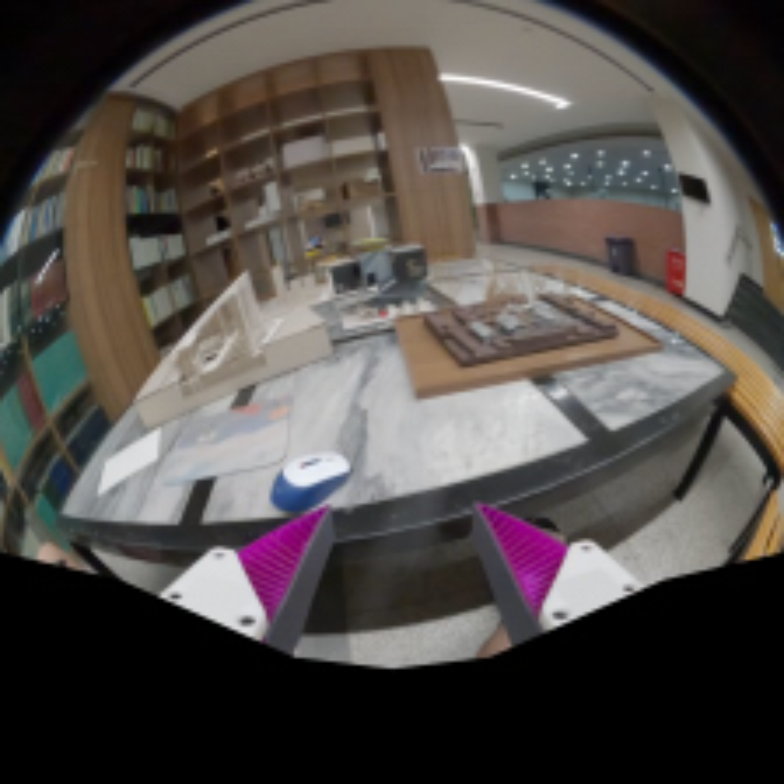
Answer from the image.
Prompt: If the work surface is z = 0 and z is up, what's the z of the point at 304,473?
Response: ~3.3 cm

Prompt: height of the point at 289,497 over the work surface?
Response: ~2.2 cm

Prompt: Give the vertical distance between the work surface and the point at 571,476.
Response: ~0.0 cm

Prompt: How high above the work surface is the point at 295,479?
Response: ~3.2 cm

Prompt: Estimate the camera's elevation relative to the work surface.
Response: ~27.9 cm

